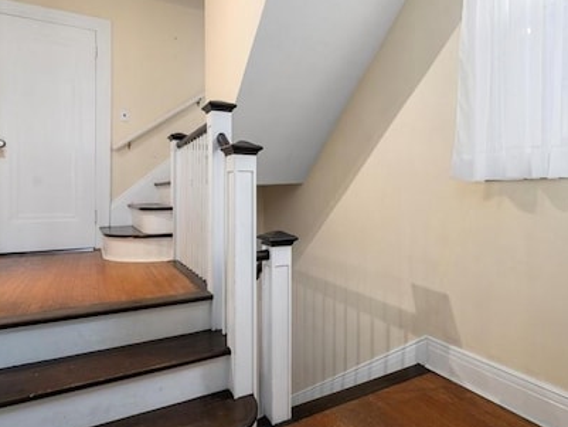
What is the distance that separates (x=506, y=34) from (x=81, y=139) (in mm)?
3271

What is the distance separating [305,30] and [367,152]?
33.9 inches

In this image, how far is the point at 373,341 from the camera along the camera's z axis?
2.47m

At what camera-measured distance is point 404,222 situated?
221cm

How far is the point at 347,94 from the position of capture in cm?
259

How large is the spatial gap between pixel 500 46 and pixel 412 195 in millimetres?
859

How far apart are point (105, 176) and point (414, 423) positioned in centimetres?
309

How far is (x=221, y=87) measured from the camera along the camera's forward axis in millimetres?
2580

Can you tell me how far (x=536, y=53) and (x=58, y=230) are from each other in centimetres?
356

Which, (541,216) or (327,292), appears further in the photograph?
(327,292)

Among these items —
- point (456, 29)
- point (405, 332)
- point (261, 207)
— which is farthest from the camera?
point (261, 207)

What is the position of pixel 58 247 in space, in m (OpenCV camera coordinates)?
(-1.94, 0.28, 3.30)

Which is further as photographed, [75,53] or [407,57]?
[75,53]

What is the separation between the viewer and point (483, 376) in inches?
70.7

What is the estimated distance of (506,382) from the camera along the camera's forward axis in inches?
66.9

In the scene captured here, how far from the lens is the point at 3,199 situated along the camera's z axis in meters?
3.09

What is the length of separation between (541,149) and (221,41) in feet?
6.72

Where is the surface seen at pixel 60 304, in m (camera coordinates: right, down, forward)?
(-1.06, 0.42, 1.82)

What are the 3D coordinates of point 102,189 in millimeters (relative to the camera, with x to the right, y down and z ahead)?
(-1648, -228, 3444)

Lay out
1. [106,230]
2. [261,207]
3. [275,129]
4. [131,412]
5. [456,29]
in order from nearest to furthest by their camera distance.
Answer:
[131,412] < [456,29] < [275,129] < [106,230] < [261,207]

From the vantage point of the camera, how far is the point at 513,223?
1660mm

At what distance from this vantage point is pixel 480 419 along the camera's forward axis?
1638 millimetres

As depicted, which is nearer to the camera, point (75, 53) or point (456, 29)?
point (456, 29)
